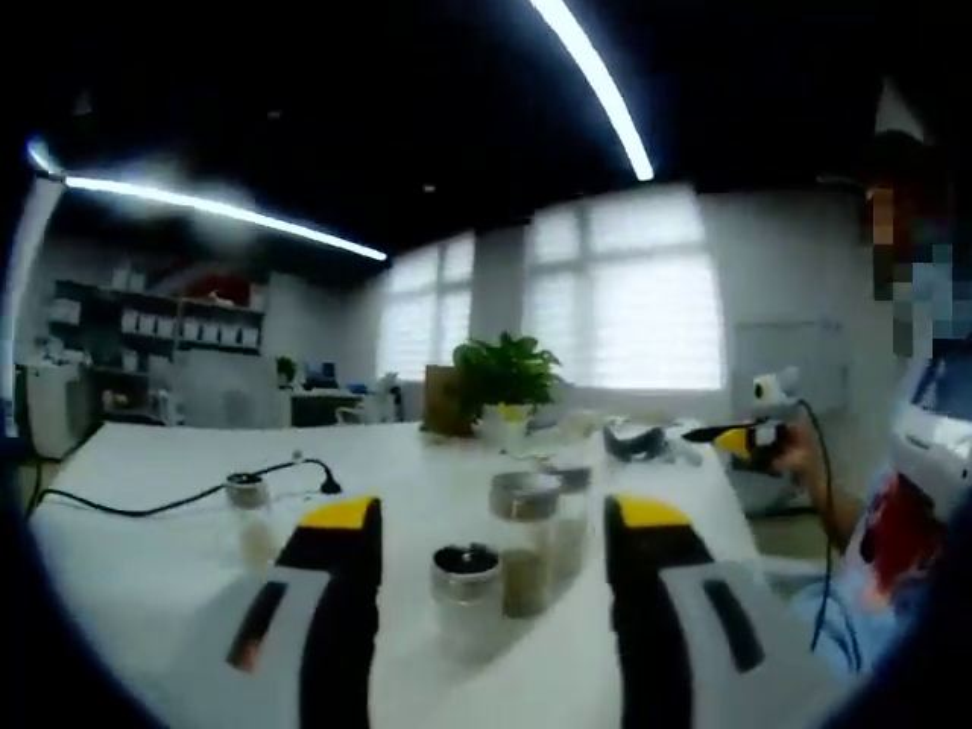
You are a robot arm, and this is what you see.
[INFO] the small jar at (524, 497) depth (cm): 21.1
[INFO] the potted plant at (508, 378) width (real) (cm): 32.5
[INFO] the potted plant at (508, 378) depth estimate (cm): 99.6
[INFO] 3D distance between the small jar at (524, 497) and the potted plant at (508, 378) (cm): 78.6
